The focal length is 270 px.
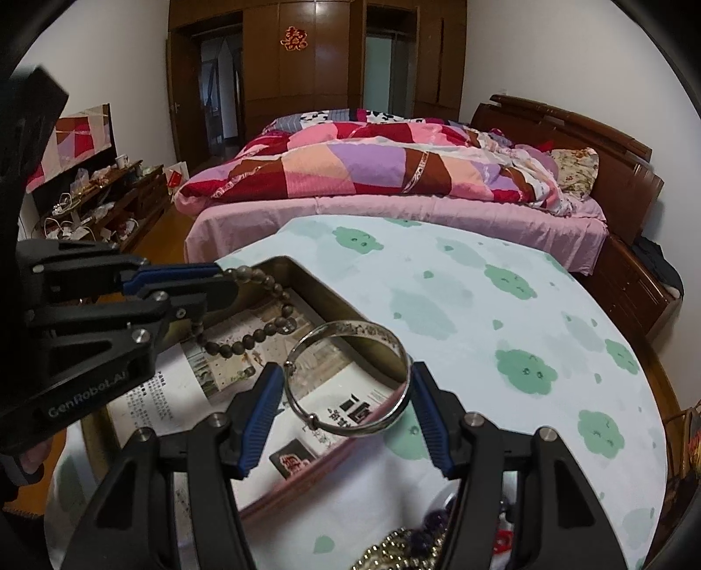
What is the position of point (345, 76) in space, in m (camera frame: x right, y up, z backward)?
(0.032, 2.499, -2.236)

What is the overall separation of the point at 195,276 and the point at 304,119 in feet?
5.98

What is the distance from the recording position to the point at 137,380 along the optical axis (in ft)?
0.23

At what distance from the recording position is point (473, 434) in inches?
2.61

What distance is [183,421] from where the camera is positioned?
0.15 meters

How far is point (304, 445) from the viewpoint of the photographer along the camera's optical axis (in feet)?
0.48

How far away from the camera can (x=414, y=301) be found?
9.72 inches

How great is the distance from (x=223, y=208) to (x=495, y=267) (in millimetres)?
742

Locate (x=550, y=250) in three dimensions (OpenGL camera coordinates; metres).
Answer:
(0.902, 0.211, -0.888)

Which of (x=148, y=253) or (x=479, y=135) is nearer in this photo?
(x=479, y=135)

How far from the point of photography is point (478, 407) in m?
0.17

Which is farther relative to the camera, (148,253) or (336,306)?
(148,253)

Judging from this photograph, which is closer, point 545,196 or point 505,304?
point 505,304

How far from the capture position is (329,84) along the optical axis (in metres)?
2.29

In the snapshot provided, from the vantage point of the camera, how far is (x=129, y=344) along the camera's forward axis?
6.6 cm

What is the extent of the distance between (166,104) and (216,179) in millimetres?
2671

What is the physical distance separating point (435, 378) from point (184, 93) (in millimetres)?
3829

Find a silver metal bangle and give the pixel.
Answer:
(350, 376)
